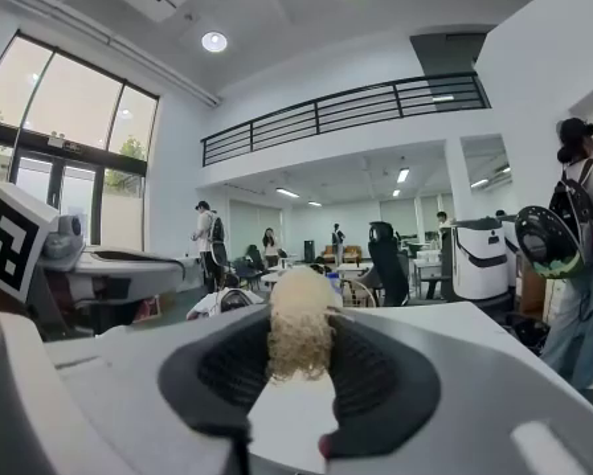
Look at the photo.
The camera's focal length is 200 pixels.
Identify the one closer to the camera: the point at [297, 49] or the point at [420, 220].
For the point at [297, 49] versus the point at [420, 220], closer to the camera is the point at [297, 49].

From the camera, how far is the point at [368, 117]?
The point at [368, 117] appears at a camera distance of 2.98 m.

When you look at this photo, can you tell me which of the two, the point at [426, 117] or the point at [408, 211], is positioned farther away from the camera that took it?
For the point at [426, 117] versus the point at [408, 211], the deeper object is the point at [408, 211].

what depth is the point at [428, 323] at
The scene depth at the point at [428, 323] is 0.61 m.

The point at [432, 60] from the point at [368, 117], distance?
The straight-line distance between the point at [432, 60] and the point at [368, 117] is 2.42 m.

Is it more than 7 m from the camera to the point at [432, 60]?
no

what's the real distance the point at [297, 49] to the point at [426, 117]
distance from the point at [297, 49] to the point at [426, 117] is roughly 3.18 m

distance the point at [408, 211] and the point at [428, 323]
The estimated distance from the point at [428, 323] to the point at [408, 211] is 6.09 m.

